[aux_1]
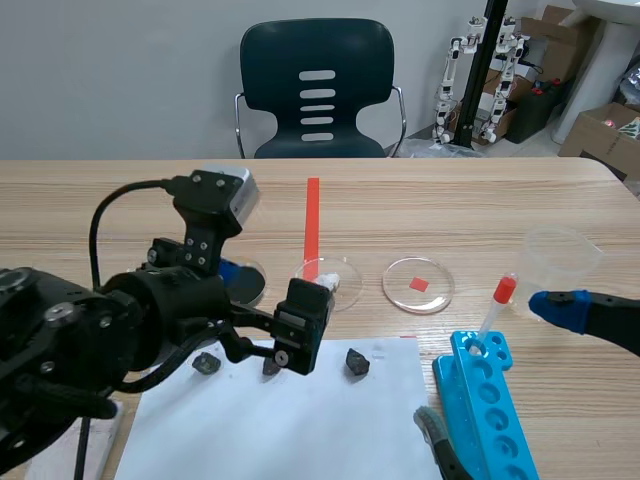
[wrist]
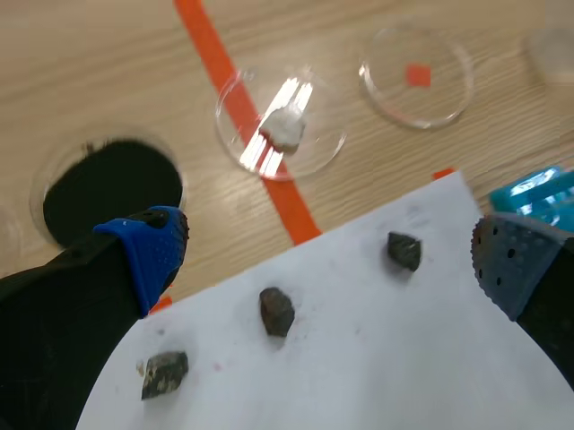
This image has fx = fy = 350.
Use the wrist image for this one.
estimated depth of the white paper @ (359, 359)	21.5 cm
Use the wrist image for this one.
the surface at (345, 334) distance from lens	21.8 cm
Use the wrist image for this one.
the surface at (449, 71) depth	28.6 cm
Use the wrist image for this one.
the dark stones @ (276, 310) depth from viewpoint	19.7 cm
